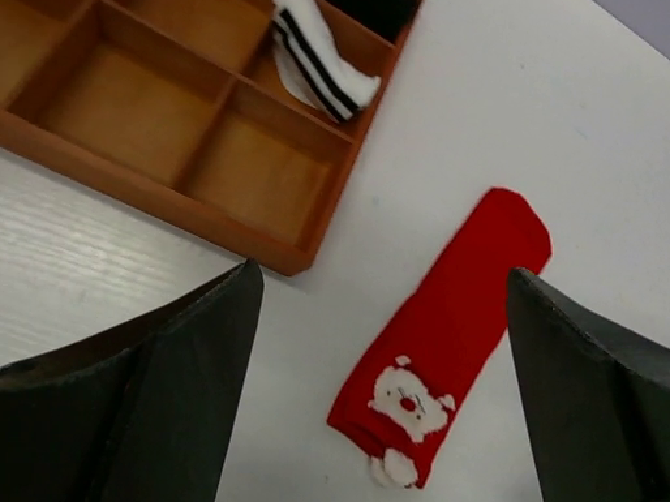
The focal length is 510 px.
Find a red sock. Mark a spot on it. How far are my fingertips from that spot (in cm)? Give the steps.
Where the fingertips would meet: pixel (381, 276), depth ≈ 14.9 cm
Red sock: pixel (399, 400), depth ≈ 35.0 cm
Forward = object depth - fingertip depth = 35.0 - 14.9 = 20.1 cm
Right of the fingertips ≈ 0.4 cm
Down from the fingertips ≈ 10.9 cm
Total distance = √(forward² + right² + down²) = √(20.1² + 0.4² + 10.9²) = 22.9 cm
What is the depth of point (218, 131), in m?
0.338
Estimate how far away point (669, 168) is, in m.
0.569
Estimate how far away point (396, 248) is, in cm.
38.5
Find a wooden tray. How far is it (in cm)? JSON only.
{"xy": [133, 81], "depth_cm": 31.9}
